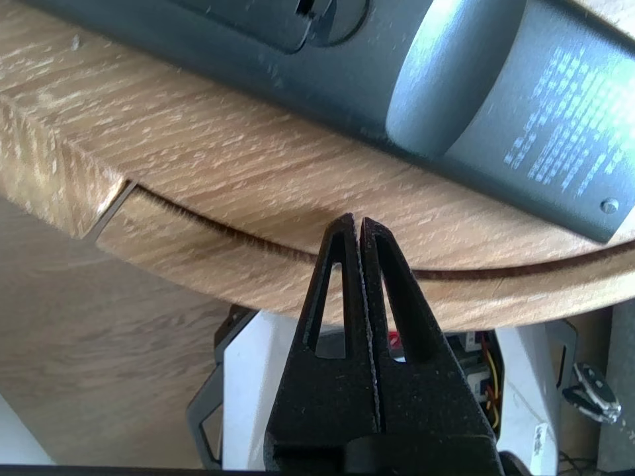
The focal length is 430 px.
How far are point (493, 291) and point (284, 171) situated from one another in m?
0.08

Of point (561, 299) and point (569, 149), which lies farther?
point (561, 299)

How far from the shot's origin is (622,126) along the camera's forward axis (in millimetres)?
103

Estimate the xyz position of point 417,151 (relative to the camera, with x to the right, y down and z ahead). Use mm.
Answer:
(24, -21, 105)

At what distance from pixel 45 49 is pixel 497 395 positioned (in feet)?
2.44

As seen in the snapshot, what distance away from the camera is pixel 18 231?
0.68 meters

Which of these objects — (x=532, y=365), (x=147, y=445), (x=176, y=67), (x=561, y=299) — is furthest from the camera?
(x=147, y=445)

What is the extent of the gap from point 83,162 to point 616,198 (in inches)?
5.51

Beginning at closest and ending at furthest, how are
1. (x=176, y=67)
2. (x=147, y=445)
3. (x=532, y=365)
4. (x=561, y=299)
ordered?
1. (x=176, y=67)
2. (x=561, y=299)
3. (x=532, y=365)
4. (x=147, y=445)

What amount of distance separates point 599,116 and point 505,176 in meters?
0.03

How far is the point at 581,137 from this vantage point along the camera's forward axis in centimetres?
10.4

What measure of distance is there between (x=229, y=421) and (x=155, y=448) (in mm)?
418

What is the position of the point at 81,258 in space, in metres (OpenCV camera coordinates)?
(-0.391, 0.034, 0.717)

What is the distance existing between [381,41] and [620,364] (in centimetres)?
94.7

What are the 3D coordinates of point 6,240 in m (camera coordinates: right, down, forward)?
(-0.490, 0.005, 0.682)

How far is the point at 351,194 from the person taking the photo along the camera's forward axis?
5.03 inches

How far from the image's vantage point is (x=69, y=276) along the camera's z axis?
72.3 cm

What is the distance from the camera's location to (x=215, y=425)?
63.0 cm

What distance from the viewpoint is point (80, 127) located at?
0.11m

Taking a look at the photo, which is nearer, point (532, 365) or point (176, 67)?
point (176, 67)

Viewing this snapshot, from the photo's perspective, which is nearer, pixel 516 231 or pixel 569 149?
pixel 569 149

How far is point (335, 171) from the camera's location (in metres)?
0.12

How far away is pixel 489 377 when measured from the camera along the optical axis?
691 mm
